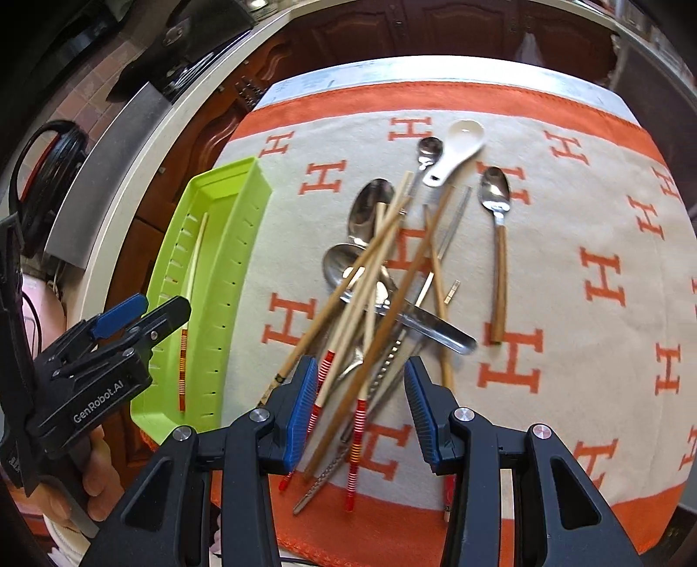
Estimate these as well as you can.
The distance between the lens and the tangled chopsticks at (x=375, y=279) is 19cm.
Between the tangled chopsticks at (x=375, y=279) and the point at (x=338, y=104), the distance is 28cm.
The white ceramic spoon at (x=458, y=148) is at a depth of 21cm.
The distance from the camera to the point at (x=513, y=332) is 16cm.
